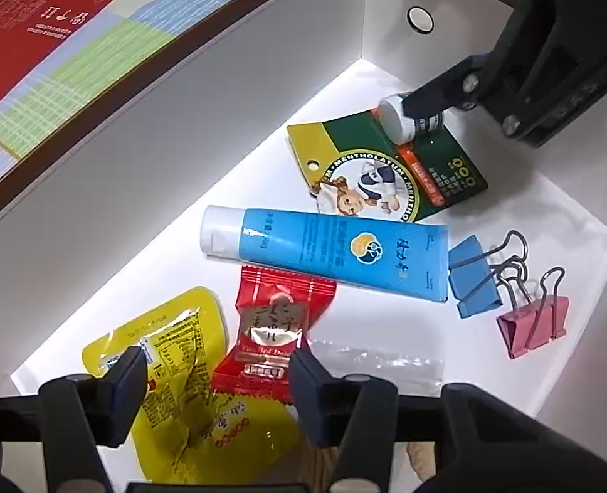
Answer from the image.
The white cap at (x=222, y=231) is how far from the camera in inches? Tell me briefly. Answer: Approximately 9.8 inches.
please estimate depth for the point at (x=89, y=339)
I need it in inches. Tell me briefly. Answer: Roughly 9.5 inches.
What depth would a depth sensor at the camera report for the point at (x=468, y=194) in inches? Answer in a sentence. Answer: I'd say 11.3 inches.
Which has the larger distance to the camera, the point at (x=451, y=125) or the point at (x=215, y=231)? Answer in a sentence. Answer: The point at (x=451, y=125) is further away.
What depth does the camera see the point at (x=573, y=217) at in inches? Tell me briefly. Answer: 11.2 inches.
If I'm looking through this camera, how far away is the point at (x=390, y=31) in inches? Tell me briefly. Answer: 11.9 inches.
Is the gap between the camera and the point at (x=331, y=135) smaller than 21 inches? Return a boolean. Answer: true
